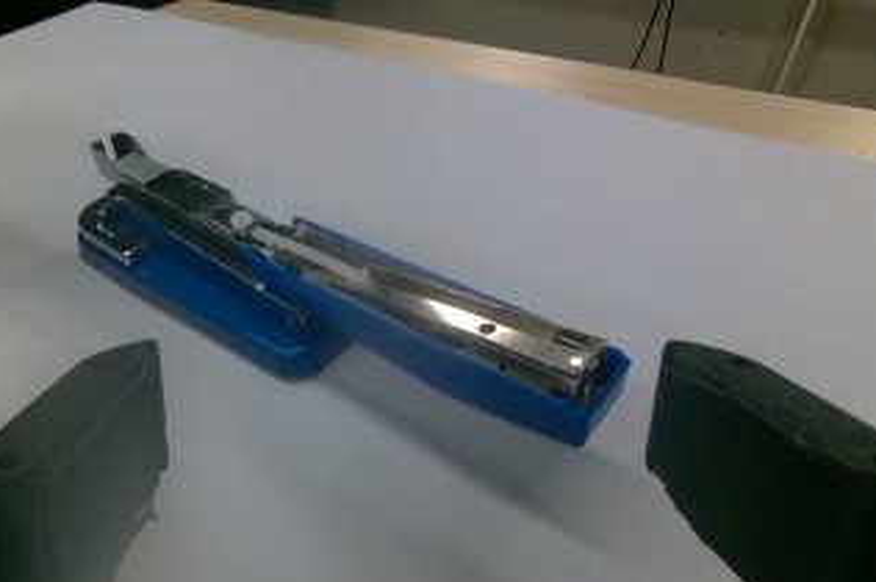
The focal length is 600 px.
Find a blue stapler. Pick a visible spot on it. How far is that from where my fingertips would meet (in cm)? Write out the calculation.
Where the fingertips would meet: pixel (398, 366), depth ≈ 11.2 cm
Blue stapler: pixel (284, 289), depth ≈ 18.5 cm
Ahead = object depth - fingertip depth = 18.5 - 11.2 = 7.3 cm
Right of the fingertips ≈ -2.9 cm
Down from the fingertips ≈ -1.9 cm
Distance = √(ahead² + right² + down²) = √(7.3² + (-2.9)² + (-1.9)²) = 8.1 cm
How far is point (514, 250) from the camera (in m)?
0.227
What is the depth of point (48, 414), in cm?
7.3
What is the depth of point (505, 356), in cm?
14.1
